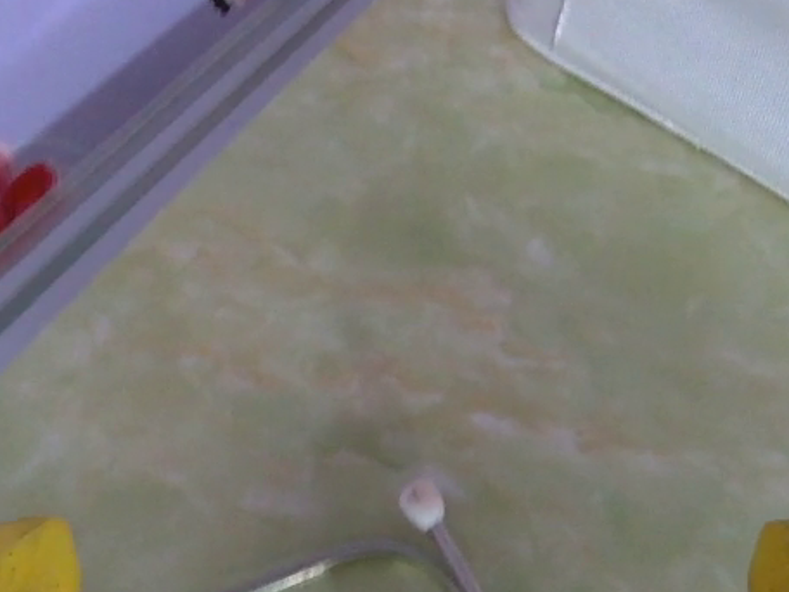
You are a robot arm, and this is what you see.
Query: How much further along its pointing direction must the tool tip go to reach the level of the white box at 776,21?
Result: 17.3 centimeters
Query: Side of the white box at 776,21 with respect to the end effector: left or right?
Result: right
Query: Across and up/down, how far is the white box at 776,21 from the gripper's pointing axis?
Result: 11.8 centimeters to the right, then 4.4 centimeters up
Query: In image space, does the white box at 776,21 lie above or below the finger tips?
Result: above
